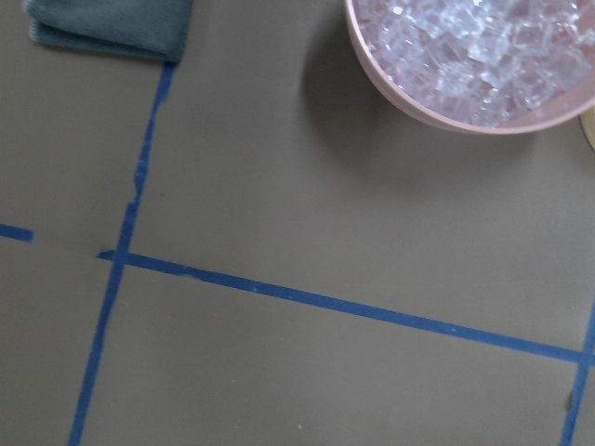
More than 200 millimetres between the camera and the surface at <514, 155>?
Options: Yes | No
Answer: Yes
Report the depth value at the surface at <226, 148>.
Options: 356 millimetres | 166 millimetres
Answer: 356 millimetres
please estimate depth for the surface at <431, 172>
Options: 199 millimetres | 662 millimetres | 363 millimetres
Answer: 363 millimetres
